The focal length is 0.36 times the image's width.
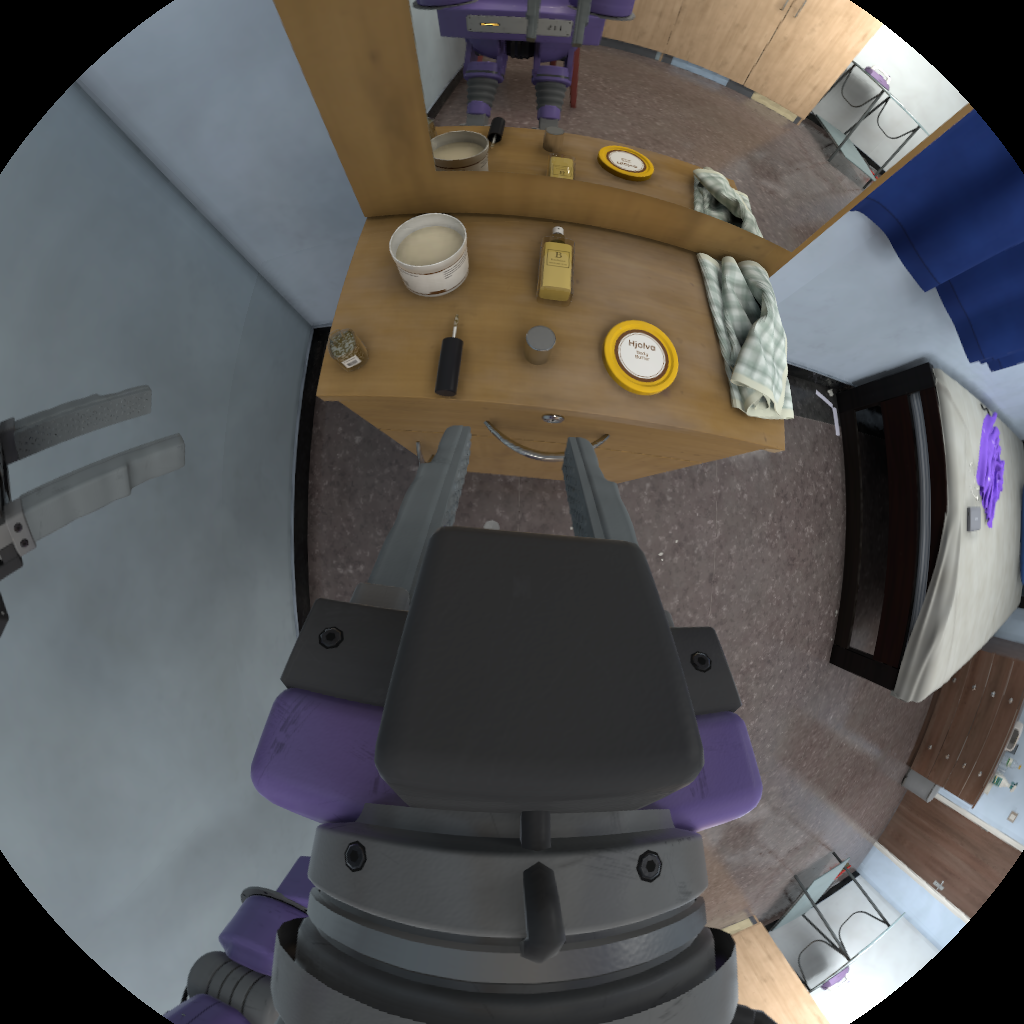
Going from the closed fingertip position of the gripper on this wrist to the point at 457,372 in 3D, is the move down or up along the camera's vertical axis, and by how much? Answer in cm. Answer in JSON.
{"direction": "up", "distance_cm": 8.0}

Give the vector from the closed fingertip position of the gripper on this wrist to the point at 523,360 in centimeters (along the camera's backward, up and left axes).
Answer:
(-12.3, 9.6, -0.7)

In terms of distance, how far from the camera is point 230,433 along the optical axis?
0.640m

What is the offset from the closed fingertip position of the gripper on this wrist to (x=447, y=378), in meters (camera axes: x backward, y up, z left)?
(-0.103, 0.073, 0.052)

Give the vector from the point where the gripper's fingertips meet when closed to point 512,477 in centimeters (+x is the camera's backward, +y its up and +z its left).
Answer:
(-88.4, 6.9, 0.1)

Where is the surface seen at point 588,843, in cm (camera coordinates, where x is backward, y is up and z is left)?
(-2.7, -3.5, -0.8)

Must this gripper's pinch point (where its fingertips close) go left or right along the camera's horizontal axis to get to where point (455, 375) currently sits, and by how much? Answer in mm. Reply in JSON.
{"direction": "left", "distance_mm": 47}

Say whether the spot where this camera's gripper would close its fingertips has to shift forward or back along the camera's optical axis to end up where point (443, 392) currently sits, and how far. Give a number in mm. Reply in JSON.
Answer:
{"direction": "forward", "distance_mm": 109}

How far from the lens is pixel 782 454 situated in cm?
108.7

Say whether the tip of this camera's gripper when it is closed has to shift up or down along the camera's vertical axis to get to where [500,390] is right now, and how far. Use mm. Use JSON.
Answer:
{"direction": "up", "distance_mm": 69}

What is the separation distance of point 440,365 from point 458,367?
0.57 inches

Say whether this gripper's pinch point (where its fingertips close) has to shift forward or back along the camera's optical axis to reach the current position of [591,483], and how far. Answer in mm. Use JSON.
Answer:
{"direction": "back", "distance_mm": 38}

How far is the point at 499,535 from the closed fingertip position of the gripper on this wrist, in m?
0.120

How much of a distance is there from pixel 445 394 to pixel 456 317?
6.9 centimetres

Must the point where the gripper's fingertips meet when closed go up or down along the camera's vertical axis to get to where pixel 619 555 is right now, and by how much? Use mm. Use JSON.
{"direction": "down", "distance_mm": 35}

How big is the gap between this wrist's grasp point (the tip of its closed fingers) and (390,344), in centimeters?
19.7

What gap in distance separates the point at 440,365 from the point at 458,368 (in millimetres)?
14

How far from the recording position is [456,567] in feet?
0.145

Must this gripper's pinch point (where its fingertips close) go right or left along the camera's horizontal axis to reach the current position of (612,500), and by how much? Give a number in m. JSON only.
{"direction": "right", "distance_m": 0.031}

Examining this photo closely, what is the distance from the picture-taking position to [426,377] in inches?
11.24
